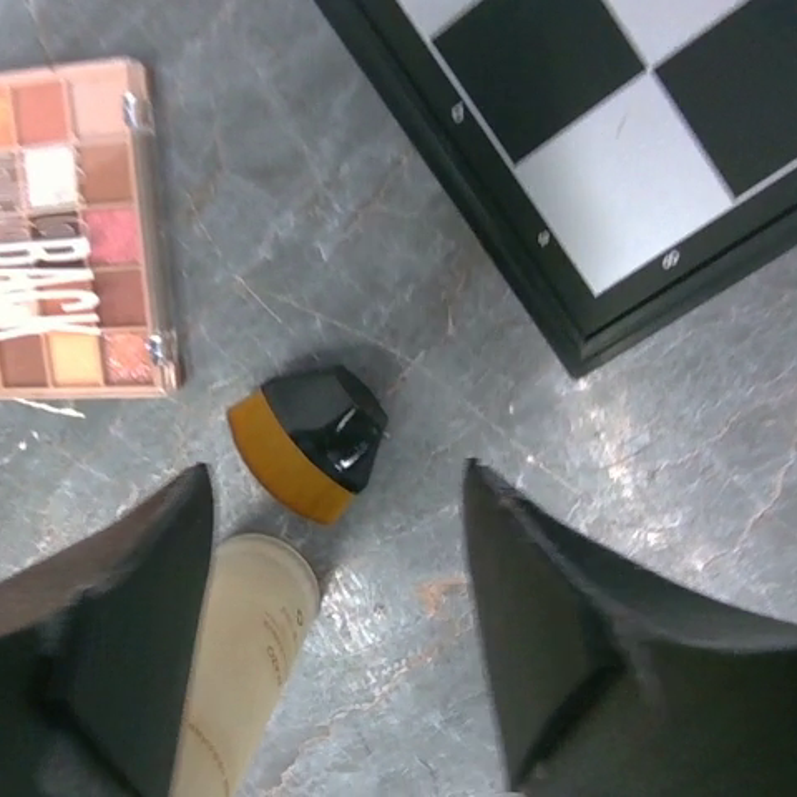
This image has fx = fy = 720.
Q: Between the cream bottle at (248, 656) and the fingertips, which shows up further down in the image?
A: The cream bottle at (248, 656)
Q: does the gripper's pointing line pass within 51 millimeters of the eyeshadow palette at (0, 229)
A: No
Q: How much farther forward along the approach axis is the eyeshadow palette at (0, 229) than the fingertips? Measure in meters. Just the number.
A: 0.106
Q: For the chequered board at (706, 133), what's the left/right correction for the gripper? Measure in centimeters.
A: 8.2 to the right
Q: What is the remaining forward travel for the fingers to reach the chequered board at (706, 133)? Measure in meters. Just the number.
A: 0.065
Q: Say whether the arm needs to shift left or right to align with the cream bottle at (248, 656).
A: left
